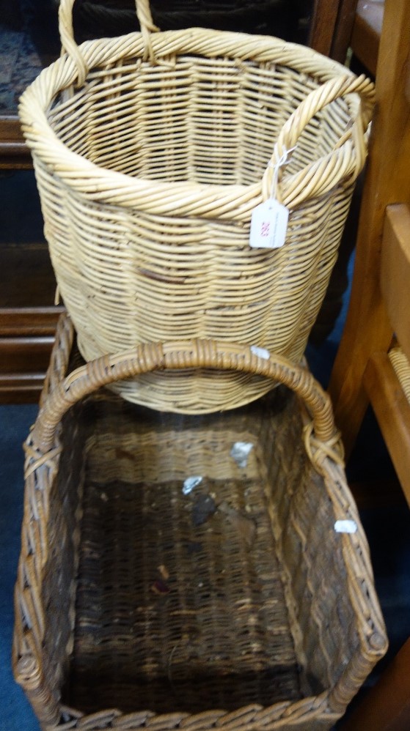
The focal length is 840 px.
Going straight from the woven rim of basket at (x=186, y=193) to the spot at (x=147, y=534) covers 0.70 metres.
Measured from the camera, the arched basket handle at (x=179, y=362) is 1.04 metres away.
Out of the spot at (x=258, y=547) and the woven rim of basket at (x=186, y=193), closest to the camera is the woven rim of basket at (x=186, y=193).
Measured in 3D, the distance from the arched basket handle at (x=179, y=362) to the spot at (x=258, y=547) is 0.51 metres.
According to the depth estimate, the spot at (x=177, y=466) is 1.54 metres from the camera.
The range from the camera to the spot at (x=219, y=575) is 1.39 metres.
